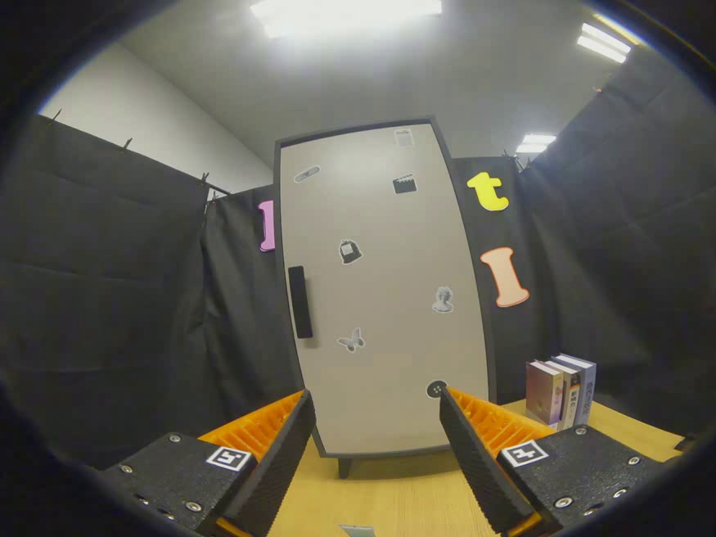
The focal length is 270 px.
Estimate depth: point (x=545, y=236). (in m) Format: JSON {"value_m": 0.976}
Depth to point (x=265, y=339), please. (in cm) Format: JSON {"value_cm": 120.3}
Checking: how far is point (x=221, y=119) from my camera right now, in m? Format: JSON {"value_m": 2.050}
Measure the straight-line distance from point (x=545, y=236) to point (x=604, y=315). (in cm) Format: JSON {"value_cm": 48.8}
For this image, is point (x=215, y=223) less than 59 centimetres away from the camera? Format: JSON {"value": false}
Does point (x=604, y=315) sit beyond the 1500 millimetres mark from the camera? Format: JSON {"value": false}
